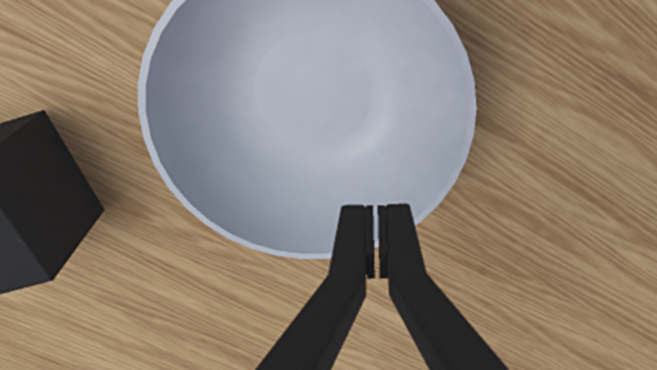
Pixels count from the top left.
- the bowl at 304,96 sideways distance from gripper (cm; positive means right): -3.3
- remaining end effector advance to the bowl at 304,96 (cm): 12.2
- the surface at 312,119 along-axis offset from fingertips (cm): 12.2
